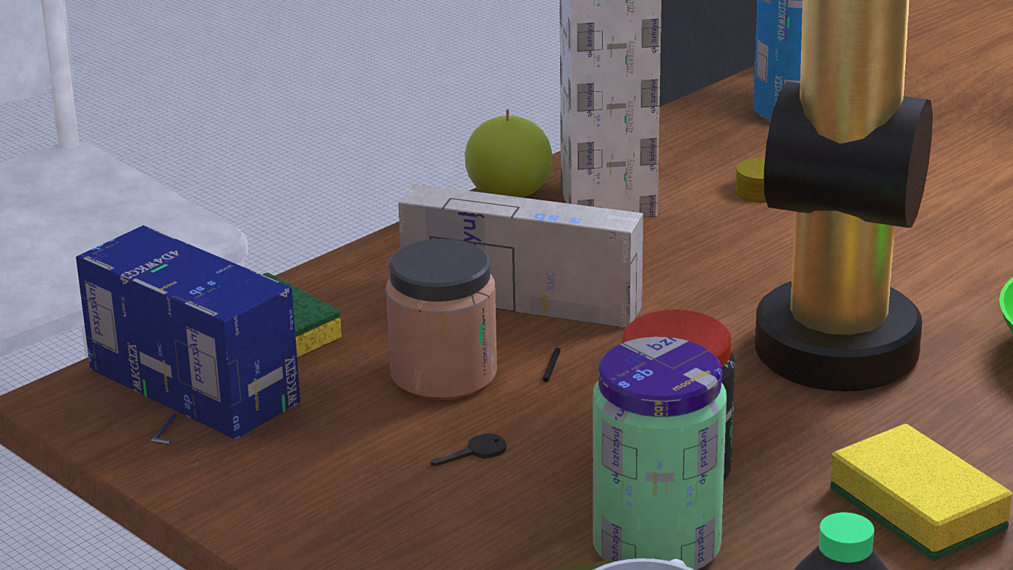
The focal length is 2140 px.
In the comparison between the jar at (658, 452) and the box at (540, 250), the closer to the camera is the jar.
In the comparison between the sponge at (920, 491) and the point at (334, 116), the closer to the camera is the sponge at (920, 491).
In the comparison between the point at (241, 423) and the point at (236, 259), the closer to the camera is the point at (241, 423).
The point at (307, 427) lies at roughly 1.53 m from the camera.
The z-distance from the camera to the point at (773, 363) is 1.58 m.
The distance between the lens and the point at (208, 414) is 1.52 m.
